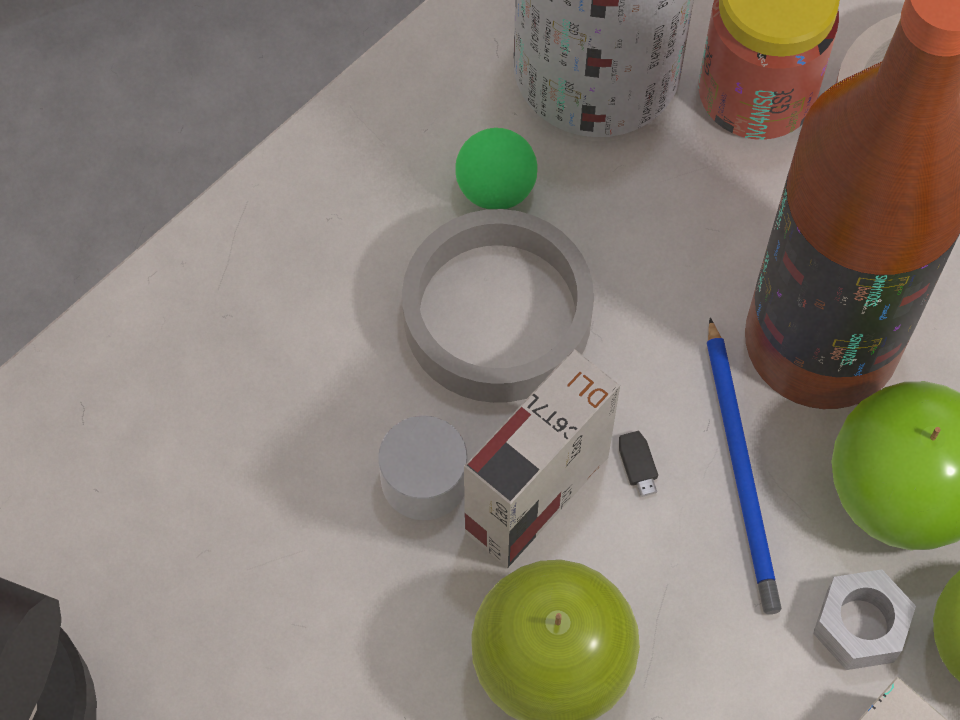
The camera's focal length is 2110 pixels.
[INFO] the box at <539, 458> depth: 90 cm
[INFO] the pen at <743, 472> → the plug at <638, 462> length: 5 cm
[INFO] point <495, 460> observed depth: 90 cm
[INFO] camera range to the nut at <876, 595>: 96 cm
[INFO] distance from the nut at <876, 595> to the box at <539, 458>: 18 cm
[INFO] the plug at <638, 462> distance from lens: 99 cm
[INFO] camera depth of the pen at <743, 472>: 99 cm
